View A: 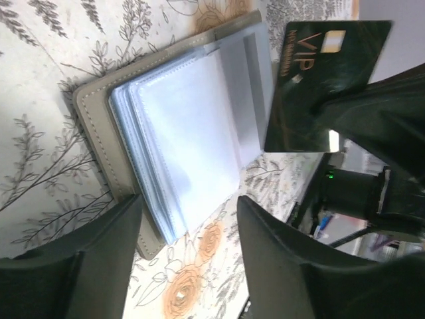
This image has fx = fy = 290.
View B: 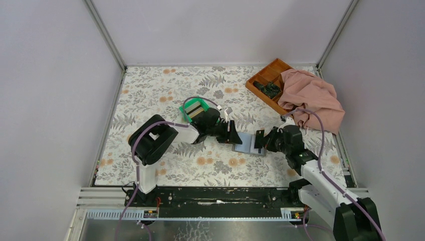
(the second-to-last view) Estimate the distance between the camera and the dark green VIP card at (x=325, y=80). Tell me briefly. Around 170 mm.
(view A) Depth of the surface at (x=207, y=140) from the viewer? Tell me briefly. Around 168 mm.
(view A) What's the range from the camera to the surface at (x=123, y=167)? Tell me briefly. Maybe 136 mm.
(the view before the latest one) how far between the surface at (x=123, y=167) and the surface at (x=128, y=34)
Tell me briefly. They're about 63 mm apart.
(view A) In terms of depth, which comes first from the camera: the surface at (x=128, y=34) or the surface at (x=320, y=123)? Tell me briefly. The surface at (x=128, y=34) is closest.
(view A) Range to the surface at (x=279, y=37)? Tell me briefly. I'd say 260 mm.
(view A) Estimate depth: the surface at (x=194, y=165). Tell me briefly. That's 163 mm.
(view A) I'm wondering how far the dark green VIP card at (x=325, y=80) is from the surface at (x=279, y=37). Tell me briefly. About 110 mm apart.
